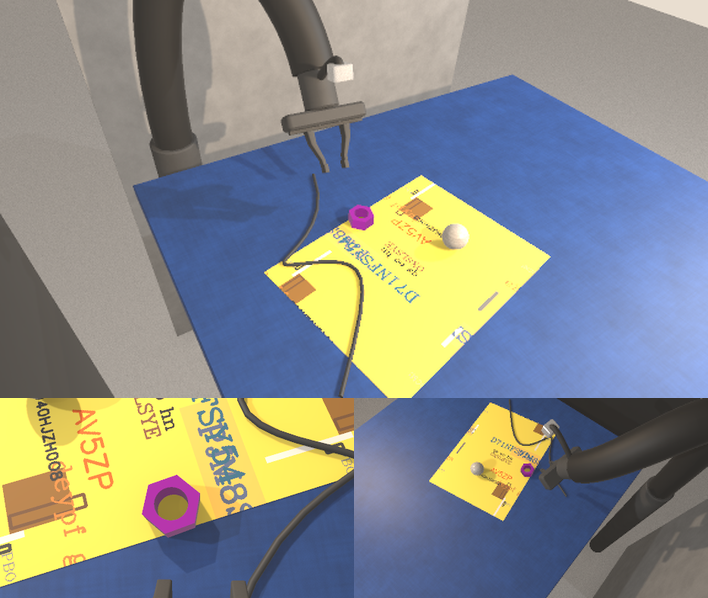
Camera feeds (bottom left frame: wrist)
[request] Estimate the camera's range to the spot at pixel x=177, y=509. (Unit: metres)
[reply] 0.247 metres
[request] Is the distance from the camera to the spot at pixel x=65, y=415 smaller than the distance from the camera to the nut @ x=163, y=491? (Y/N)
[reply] N
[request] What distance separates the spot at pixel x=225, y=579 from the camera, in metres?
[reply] 0.231 metres
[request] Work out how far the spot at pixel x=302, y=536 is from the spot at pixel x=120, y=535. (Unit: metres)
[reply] 0.140 metres
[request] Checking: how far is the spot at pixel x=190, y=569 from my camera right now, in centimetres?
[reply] 23.5 centimetres
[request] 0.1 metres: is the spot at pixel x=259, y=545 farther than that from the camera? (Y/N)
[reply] Y
